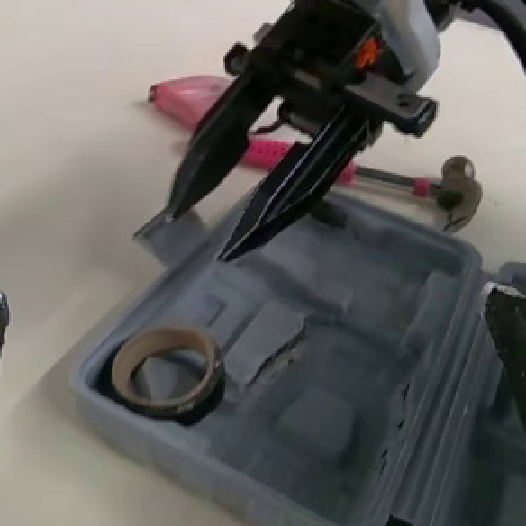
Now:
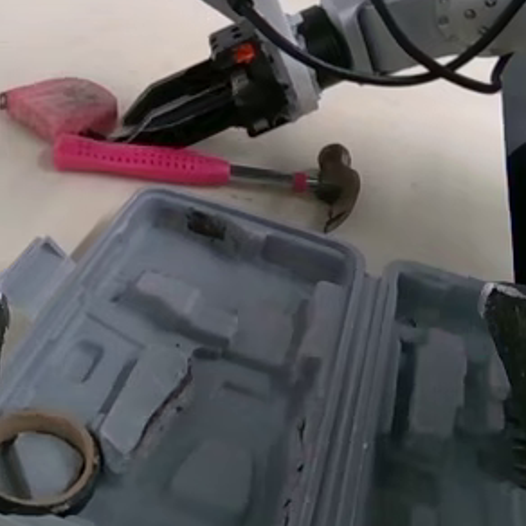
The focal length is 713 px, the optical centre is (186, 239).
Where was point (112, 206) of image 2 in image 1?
[243, 187]
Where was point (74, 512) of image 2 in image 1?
[193, 422]
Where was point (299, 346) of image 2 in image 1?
[409, 324]
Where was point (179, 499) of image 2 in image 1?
[285, 433]
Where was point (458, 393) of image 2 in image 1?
out of view
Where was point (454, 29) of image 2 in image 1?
moved
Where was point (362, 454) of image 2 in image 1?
[463, 421]
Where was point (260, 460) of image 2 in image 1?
[363, 411]
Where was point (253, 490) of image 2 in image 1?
[354, 435]
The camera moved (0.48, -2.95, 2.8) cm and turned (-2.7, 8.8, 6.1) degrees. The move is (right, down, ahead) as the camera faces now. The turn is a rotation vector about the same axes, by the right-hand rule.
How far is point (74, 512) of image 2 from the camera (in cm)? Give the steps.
Same point in image 1: (193, 422)
Lens distortion: small
Without the rotation = (193, 422) rotated by (2.7, -8.8, -6.1) degrees = (101, 392)
Parallax in y = 392 - 512 = -120 px
Pixels from centre = 392 - 239 = 153 px
Depth = (focal length * move down - pixels from centre * move ahead) / parallax = (713 * (-2.95) - 153 * 2.8) / (-120) = (-2103.35 - 428.4) / (-120) = -2531.75 / (-120) = 21.1 cm
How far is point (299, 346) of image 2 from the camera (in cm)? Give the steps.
Same point in image 1: (409, 324)
Lens distortion: small
Without the rotation = (409, 324) rotated by (2.7, -8.8, -6.1) degrees = (299, 270)
Parallax in y = 270 - 346 = -76 px
Pixels from centre = 270 - 239 = 31 px
Depth = (focal length * move down - pixels from centre * move ahead) / parallax = (713 * (-2.95) - 31 * 2.8) / (-76) = (-2103.35 - 86.8) / (-76) = -2190.15 / (-76) = 28.8 cm
